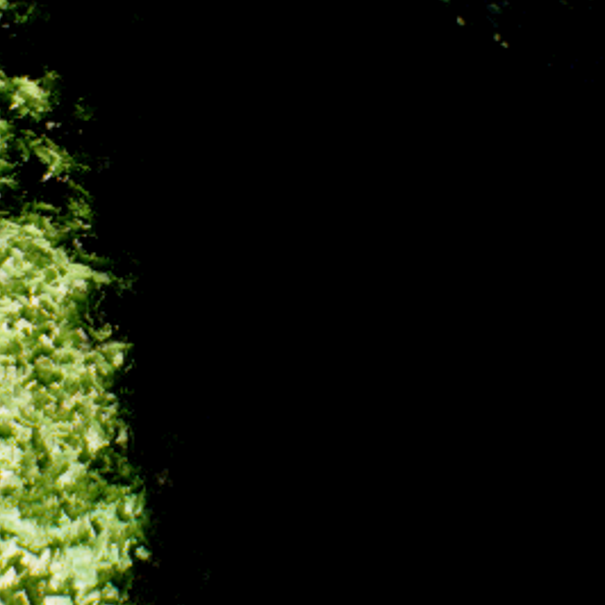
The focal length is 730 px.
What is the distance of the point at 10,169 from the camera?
3.37m

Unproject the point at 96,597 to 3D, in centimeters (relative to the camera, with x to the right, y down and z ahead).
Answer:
(-71, 95, 254)

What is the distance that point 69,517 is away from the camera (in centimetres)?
261

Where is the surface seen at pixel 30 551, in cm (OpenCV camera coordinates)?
(-93, 81, 250)

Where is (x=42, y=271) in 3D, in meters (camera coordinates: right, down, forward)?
(-1.16, -0.15, 3.08)

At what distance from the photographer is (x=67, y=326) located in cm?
298

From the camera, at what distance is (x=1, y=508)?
251cm

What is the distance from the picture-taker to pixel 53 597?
2474 mm

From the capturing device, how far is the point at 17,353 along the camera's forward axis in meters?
2.81

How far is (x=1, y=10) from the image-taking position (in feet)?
13.3

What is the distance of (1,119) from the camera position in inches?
140

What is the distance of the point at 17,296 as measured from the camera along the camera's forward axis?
3.00 meters
